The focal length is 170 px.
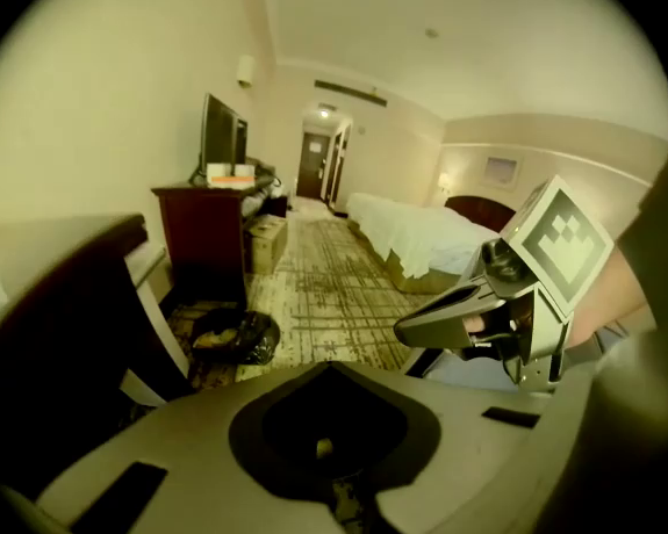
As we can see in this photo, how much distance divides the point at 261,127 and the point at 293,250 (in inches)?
87.81

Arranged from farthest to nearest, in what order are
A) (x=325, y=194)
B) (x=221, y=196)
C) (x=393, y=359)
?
(x=325, y=194) > (x=393, y=359) > (x=221, y=196)

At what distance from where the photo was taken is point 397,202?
2.139 meters

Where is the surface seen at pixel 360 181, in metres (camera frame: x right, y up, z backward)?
(0.570, 1.810, -3.507)

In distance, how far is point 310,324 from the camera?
100.1cm

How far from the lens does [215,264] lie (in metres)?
0.813

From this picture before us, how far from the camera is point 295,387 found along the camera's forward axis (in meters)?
0.073

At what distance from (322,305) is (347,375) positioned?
110.8 centimetres

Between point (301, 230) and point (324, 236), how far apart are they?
353 millimetres

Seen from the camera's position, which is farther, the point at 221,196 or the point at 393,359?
the point at 393,359

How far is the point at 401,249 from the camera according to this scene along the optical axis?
1.463 metres

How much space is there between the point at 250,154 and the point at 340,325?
2442 mm

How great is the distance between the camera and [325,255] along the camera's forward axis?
1.868 m

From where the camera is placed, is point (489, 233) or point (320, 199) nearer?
point (489, 233)

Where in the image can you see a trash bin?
[235, 333]

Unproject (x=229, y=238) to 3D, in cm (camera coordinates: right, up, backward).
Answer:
(-49.8, 13.9, -76.0)

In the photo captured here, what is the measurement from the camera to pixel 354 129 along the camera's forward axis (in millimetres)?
3019

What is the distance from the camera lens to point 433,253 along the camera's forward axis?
1241 millimetres
